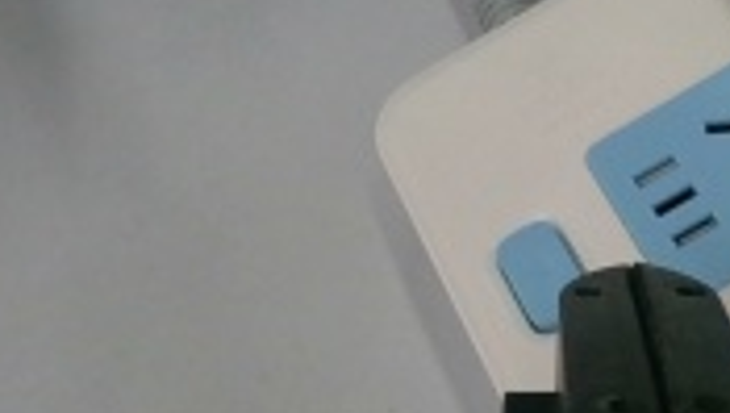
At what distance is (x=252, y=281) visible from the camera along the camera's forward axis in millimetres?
206

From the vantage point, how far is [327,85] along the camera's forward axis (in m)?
0.22

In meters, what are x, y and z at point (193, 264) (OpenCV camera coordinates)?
(-0.037, 0.013, 0.214)

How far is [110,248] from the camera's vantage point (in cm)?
22.6

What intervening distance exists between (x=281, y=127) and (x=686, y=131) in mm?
104

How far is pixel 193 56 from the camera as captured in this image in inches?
9.52

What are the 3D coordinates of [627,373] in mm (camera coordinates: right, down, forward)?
(22, 14, 73)

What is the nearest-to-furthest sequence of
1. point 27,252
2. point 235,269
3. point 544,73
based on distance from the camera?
point 544,73
point 235,269
point 27,252

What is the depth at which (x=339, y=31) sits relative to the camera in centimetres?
22.6

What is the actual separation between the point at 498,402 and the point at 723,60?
7.6 centimetres

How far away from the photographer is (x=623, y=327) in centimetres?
8.1

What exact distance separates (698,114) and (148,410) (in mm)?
130

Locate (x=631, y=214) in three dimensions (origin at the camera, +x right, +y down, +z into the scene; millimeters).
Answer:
(44, 1, 145)

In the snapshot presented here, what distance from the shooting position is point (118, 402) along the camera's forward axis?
0.21 meters

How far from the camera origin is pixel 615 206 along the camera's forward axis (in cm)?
14.6

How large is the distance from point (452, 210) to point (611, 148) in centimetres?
3.0

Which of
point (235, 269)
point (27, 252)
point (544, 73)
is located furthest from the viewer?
point (27, 252)

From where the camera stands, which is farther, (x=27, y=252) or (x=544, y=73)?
(x=27, y=252)

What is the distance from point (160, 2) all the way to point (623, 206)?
15.3cm

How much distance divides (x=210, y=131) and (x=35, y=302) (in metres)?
0.06

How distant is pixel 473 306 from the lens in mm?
151

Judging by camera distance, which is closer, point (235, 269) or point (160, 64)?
point (235, 269)
